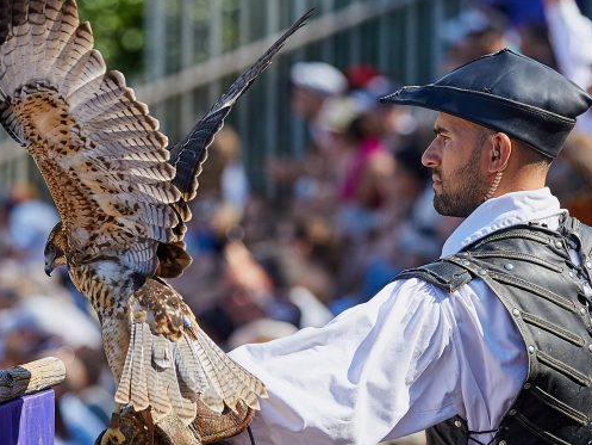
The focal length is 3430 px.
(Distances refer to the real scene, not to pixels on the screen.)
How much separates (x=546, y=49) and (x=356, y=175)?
357 cm

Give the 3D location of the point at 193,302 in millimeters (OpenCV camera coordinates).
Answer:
(-497, 387, 16606)

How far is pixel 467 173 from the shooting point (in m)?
7.47

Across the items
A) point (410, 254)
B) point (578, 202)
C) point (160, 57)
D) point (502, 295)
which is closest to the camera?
point (502, 295)

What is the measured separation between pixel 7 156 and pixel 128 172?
1626 centimetres

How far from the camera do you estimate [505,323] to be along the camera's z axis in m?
7.08

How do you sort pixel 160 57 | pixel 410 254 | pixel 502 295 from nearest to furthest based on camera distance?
1. pixel 502 295
2. pixel 410 254
3. pixel 160 57

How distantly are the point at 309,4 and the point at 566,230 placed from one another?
1695cm

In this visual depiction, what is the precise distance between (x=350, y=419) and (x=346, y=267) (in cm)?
1165

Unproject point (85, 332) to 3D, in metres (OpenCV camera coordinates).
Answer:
(-1.07, 0.55, 17.31)

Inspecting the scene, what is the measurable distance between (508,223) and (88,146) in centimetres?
94

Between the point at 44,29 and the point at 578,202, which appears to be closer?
the point at 44,29

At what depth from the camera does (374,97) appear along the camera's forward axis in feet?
69.2

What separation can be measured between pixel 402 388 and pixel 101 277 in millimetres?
874

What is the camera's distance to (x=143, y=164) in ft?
24.4

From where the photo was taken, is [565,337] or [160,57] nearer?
[565,337]

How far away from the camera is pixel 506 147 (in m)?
7.41

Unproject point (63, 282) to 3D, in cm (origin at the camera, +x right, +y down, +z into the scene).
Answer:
(-135, 35, 1993)

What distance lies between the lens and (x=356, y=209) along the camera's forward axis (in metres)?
19.2

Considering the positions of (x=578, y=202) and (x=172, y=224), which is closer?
(x=172, y=224)

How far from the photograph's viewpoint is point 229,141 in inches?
789

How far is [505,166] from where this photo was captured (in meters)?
7.46

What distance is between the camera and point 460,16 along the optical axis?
2403 cm
